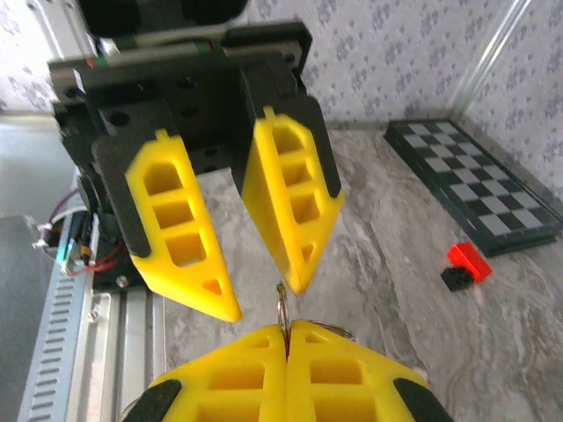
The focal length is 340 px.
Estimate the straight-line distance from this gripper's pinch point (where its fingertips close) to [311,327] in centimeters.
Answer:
1.1

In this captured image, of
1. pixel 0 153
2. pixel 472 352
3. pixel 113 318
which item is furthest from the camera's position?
pixel 0 153

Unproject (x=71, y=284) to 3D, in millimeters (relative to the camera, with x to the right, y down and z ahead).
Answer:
(-259, 90, 418)

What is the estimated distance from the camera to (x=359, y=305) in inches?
18.34

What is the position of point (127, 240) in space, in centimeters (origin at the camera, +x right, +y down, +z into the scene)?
(-4.6, 0.9, 10.2)

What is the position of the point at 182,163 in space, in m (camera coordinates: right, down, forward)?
(-0.032, -0.015, 0.110)

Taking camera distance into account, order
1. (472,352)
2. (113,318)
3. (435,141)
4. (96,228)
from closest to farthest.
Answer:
(113,318) < (472,352) < (96,228) < (435,141)

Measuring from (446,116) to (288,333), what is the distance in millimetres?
957

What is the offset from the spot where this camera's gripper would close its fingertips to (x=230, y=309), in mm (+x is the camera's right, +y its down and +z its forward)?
(-18, -4, 15)

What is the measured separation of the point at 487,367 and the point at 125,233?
19.37 inches

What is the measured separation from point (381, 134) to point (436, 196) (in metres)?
0.21

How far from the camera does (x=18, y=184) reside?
50.8 centimetres

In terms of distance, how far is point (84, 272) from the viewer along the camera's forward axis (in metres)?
0.43

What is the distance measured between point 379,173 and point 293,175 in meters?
0.60

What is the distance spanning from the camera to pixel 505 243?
553mm

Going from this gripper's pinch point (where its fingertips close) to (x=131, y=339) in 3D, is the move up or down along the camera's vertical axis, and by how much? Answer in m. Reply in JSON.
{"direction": "down", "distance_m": 0.109}

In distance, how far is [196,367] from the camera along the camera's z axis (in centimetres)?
6.9

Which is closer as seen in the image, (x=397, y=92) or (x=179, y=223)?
(x=179, y=223)

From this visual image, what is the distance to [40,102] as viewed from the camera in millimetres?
626

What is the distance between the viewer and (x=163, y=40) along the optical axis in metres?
0.13

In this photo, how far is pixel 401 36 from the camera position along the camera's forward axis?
71.1 centimetres

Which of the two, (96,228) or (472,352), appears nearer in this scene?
(472,352)

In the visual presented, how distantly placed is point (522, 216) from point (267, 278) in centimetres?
46.7

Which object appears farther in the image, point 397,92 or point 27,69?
point 397,92

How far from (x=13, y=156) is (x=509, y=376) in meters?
0.79

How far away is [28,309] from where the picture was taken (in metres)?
0.39

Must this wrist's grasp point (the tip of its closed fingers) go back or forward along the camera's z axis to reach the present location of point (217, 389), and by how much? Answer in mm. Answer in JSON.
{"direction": "back", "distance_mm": 22}
